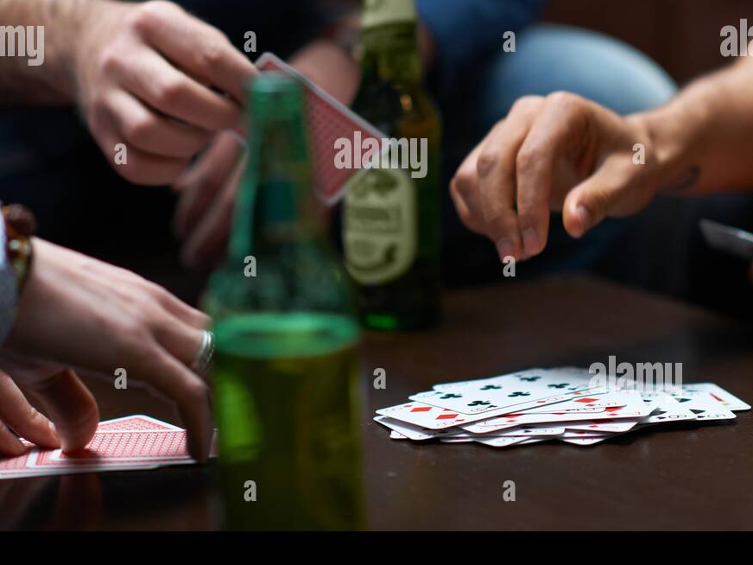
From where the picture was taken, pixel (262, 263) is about 79.8 cm away.
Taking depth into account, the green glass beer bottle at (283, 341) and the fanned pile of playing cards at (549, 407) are 24.5 cm apart.
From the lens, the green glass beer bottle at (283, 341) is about 78.9 cm away.
